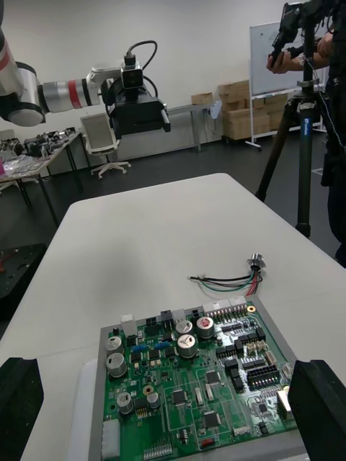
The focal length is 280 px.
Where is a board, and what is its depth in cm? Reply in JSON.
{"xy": [180, 421], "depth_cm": 23.1}
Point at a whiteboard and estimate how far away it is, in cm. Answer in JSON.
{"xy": [261, 40], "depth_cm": 386.4}
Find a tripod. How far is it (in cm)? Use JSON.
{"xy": [308, 101], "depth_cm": 98.7}
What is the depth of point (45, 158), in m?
2.67
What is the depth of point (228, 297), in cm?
55.9
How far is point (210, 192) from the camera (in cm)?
111.5
